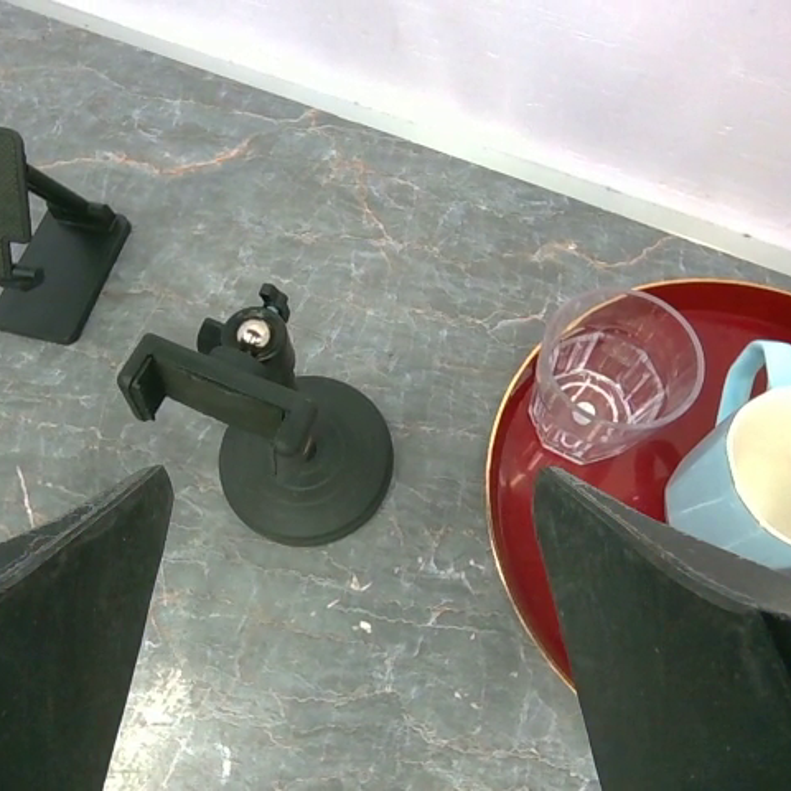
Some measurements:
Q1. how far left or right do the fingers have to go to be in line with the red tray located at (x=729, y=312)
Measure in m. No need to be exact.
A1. About 0.26 m right.

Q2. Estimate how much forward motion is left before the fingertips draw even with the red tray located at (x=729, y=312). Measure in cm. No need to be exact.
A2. 25 cm.

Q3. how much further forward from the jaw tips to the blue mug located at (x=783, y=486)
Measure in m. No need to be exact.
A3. 0.07 m in the pointing direction.

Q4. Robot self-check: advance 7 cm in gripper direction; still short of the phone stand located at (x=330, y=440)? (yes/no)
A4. yes

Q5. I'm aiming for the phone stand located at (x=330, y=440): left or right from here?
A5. left

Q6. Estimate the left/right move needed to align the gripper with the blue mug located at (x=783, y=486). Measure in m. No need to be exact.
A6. From here, 0.19 m right.

